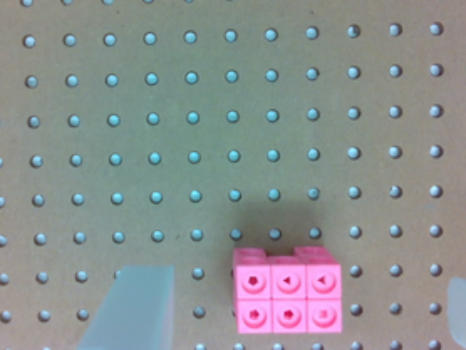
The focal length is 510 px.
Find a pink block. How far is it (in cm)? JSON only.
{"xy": [326, 315], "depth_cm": 29.5}
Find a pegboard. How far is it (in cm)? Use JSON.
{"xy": [176, 108], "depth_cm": 32.5}
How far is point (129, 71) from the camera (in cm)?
32.4
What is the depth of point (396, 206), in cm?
32.7
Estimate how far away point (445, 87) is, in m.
0.32
